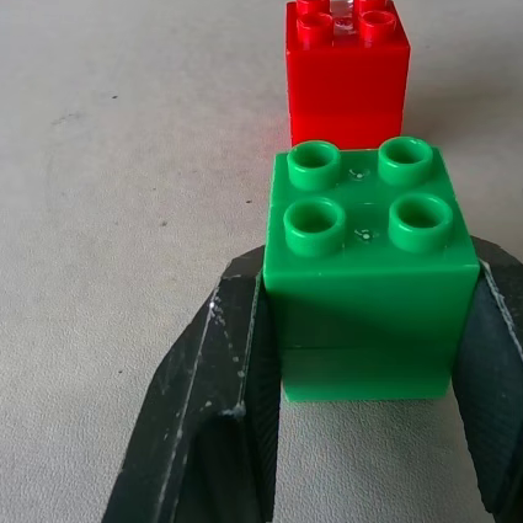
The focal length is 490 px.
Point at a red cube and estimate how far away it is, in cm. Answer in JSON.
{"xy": [346, 46], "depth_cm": 13.1}
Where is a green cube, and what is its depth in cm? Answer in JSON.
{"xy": [371, 267], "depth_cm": 7.4}
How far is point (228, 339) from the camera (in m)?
0.066
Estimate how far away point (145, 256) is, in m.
0.132
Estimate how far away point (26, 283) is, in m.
0.128
